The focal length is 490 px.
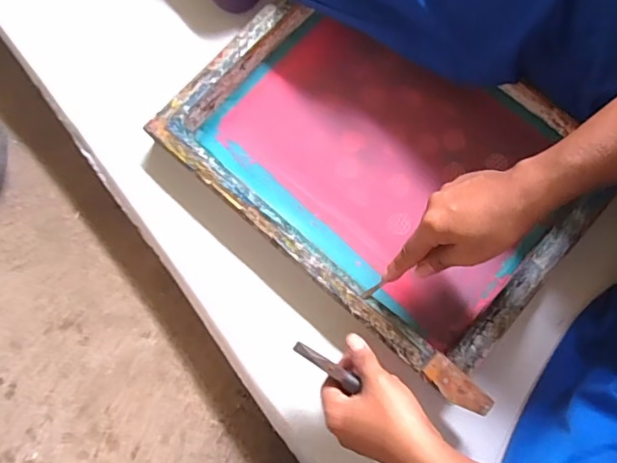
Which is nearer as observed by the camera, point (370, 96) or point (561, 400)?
point (561, 400)

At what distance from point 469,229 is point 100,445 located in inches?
20.52

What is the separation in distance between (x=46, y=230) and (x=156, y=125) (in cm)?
23.0

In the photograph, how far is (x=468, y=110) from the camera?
1.936 ft

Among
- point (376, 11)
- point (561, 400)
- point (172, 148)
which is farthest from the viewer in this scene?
point (172, 148)

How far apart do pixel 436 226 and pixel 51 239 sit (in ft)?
1.70

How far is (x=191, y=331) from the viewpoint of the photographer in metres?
0.65

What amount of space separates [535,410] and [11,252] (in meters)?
0.68

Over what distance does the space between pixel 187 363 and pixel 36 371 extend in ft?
0.61

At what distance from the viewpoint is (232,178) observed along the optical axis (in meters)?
0.57

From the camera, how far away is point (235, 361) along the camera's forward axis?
0.57m

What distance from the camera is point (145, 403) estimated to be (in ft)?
2.09

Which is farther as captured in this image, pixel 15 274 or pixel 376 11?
pixel 15 274

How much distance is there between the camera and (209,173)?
573 millimetres

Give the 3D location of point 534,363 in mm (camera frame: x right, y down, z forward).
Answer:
(256, 149, 514)

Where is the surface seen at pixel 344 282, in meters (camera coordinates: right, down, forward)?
(0.042, 0.055, 0.525)

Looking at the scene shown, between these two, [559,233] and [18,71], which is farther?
[18,71]

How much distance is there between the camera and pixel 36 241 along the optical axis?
69.6 centimetres

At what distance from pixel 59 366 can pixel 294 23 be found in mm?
517

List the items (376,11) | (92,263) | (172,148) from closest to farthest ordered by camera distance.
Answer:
(376,11)
(172,148)
(92,263)

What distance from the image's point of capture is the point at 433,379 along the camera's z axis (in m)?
0.48

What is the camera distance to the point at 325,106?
614mm

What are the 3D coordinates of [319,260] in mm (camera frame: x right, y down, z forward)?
(15, 31, 534)
